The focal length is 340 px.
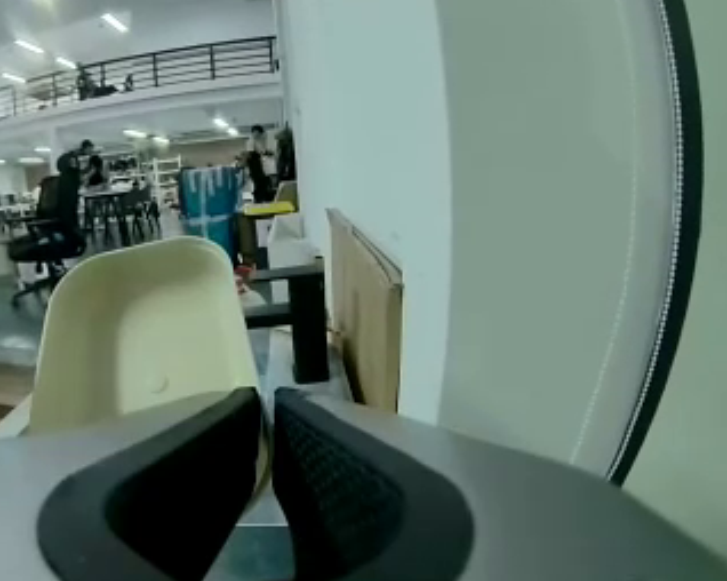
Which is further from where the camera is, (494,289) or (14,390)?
(14,390)

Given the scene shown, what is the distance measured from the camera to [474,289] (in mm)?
245

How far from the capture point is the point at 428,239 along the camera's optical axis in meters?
0.28

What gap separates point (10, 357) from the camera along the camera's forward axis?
1411 mm

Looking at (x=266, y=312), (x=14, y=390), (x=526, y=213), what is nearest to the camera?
(x=526, y=213)

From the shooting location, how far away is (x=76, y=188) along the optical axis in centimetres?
195.0

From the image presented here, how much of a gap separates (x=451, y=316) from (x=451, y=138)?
12.3cm

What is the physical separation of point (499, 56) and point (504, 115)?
0.129 feet

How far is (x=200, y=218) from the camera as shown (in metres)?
2.61

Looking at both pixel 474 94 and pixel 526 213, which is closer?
pixel 474 94

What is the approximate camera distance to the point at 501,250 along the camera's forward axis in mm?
239

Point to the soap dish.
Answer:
(140, 335)

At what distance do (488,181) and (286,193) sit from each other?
296.2 centimetres

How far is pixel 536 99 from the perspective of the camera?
0.21 meters

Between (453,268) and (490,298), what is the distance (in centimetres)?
3.4

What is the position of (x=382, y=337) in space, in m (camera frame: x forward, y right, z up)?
(0.400, 0.022, -0.052)

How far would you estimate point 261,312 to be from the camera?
0.50 meters

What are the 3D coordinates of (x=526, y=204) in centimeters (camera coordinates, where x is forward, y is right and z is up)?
(23.3, 11.4, 5.4)
